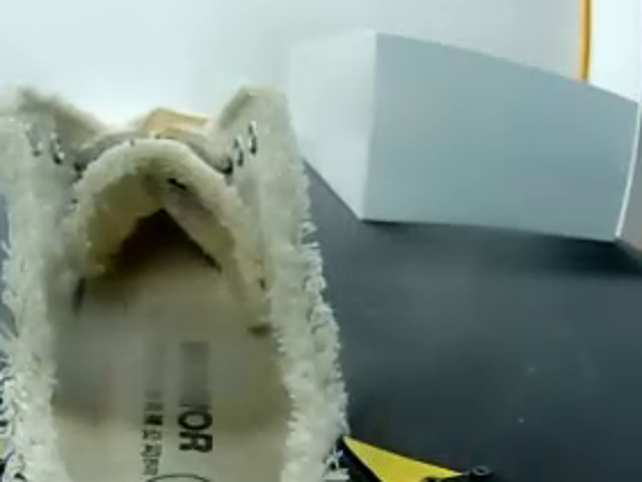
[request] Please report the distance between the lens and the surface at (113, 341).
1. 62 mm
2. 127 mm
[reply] 2
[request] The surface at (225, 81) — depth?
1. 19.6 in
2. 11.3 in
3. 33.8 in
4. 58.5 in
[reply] 4
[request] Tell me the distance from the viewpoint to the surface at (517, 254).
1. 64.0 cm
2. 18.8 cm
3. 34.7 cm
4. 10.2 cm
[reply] 3
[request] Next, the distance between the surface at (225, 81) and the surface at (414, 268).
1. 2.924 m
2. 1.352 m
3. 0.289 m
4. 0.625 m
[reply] 2
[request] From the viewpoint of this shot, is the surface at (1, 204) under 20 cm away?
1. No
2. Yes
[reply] 1
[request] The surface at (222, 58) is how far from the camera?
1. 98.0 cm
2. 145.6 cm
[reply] 2
